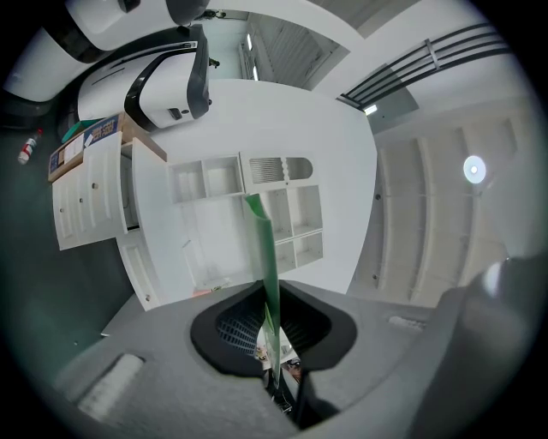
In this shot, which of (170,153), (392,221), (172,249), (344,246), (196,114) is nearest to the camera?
(172,249)

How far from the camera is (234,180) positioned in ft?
3.571

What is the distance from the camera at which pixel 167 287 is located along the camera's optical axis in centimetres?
46.6

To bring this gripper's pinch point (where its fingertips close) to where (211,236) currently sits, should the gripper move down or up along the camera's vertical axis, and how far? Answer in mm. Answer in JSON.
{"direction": "down", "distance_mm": 99}

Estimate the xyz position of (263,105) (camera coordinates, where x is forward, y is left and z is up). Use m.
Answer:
(1.090, 0.107, 1.187)

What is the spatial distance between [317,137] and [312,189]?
72.4 cm

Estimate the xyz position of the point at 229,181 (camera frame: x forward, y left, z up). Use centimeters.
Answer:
(107.3, 38.8, 32.7)

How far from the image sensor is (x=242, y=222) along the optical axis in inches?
45.31

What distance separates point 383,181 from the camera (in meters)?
3.862

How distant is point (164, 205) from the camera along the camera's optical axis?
63.6 centimetres

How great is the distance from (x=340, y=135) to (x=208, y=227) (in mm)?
1991

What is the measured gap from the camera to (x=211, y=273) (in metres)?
1.078

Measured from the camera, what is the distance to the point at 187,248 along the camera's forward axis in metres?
0.877

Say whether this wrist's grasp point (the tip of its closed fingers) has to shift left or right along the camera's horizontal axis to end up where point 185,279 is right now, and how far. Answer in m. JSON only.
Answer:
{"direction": "left", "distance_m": 0.585}

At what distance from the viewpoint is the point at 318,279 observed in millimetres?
1519

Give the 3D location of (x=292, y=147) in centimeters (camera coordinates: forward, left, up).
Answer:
(123.9, -19.6, 73.8)

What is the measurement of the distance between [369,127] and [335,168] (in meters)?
1.559

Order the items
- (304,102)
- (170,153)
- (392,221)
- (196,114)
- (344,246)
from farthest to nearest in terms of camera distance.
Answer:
1. (392,221)
2. (344,246)
3. (304,102)
4. (170,153)
5. (196,114)

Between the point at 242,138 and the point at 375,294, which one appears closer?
the point at 242,138

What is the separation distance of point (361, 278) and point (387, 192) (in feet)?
11.286

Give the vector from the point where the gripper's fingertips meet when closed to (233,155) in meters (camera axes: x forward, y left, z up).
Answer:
(0.721, 0.289, 0.496)

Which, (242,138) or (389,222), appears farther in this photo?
(389,222)

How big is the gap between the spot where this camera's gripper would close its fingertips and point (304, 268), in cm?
144.1

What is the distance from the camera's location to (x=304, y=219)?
1364 millimetres

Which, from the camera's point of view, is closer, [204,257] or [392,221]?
[204,257]

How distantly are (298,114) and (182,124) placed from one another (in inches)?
47.81

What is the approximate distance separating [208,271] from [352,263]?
1972 mm
